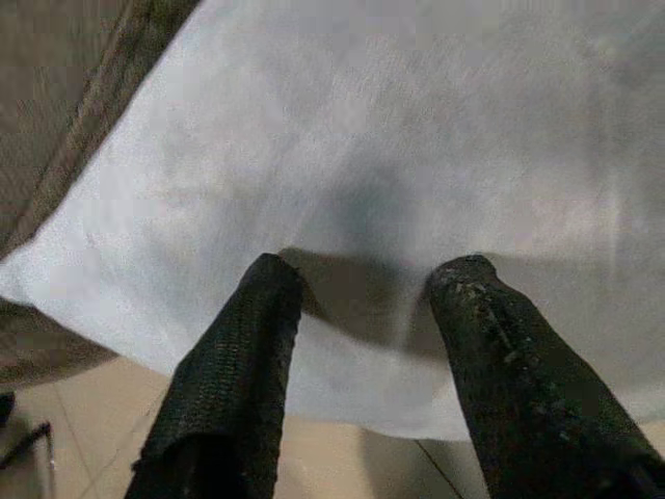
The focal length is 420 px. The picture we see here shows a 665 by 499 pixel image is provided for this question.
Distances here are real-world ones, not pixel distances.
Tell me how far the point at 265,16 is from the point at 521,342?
0.086 m

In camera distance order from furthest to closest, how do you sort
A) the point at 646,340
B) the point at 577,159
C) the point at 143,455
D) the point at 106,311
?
the point at 106,311 → the point at 646,340 → the point at 577,159 → the point at 143,455

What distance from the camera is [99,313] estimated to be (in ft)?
0.493

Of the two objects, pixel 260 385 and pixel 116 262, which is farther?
pixel 116 262

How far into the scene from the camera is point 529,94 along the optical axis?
0.280 feet

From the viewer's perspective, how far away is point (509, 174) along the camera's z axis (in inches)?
3.61

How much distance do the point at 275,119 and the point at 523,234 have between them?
63 mm

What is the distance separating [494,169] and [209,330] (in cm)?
6.8

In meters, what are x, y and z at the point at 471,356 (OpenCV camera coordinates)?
(0.025, 0.019, 0.073)

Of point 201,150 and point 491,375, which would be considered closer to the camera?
point 491,375

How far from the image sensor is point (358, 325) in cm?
11.3

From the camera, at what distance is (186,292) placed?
0.121 meters

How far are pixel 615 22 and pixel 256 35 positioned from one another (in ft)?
0.241

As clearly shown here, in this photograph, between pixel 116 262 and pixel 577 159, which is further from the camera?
pixel 116 262

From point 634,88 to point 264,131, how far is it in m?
0.078

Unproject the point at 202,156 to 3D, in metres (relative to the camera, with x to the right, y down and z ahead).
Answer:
(-0.032, -0.023, 0.106)

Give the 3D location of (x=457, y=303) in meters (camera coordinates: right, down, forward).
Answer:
(0.026, 0.011, 0.085)

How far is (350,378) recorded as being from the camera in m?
0.126

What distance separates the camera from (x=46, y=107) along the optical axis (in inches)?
5.75

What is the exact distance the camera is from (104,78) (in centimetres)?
14.8

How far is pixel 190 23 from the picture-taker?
11.0 cm

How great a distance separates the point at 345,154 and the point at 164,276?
6.5 cm

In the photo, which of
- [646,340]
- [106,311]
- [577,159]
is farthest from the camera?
[106,311]
